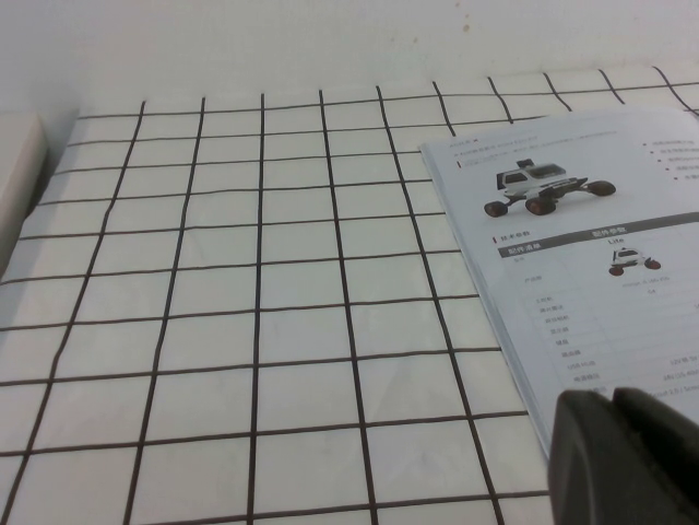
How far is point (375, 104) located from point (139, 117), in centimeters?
19.8 cm.
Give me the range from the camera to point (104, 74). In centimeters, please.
55.2 cm.
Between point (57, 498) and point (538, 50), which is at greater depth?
Point (538, 50).
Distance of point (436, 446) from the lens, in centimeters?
29.9 cm.
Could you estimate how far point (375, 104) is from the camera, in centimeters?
56.2 cm.
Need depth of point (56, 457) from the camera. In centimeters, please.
30.0 cm.
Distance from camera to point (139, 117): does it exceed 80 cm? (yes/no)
No.
